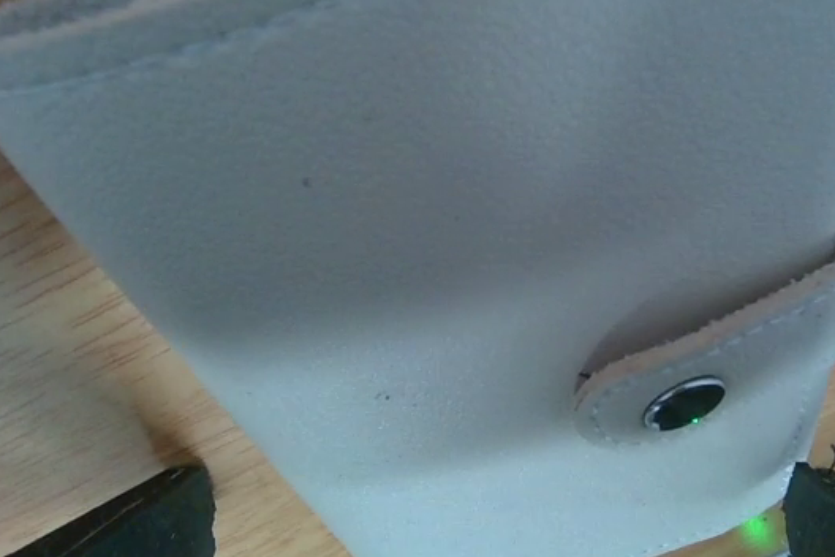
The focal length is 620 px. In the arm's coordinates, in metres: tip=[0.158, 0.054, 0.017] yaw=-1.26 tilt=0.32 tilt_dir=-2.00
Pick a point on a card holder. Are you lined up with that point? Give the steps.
Card holder: at (468, 255)
Where the gripper would land: (497, 500)
Offset right in the picture ~ -0.004 m
Offset up in the picture ~ 0.052 m
Picture right, in the arm's axes = (cos(yaw), sin(yaw)) = (cos(-1.26), sin(-1.26)) = (0.306, -0.952)
Picture up, in the arm's axes = (-sin(yaw), cos(yaw)) = (0.952, 0.306)
Move = offset right * picture right + offset up * picture up = -0.004 * (0.306, -0.952) + 0.052 * (0.952, 0.306) = (0.048, 0.020) m
Goal = tip + move = (0.158, 0.054) + (0.048, 0.020) = (0.206, 0.074) m
Distance to move = sqrt(0.048**2 + 0.020**2) = 0.052 m
Lined up (within 0.02 m)? 0.052 >= 0.02, so no
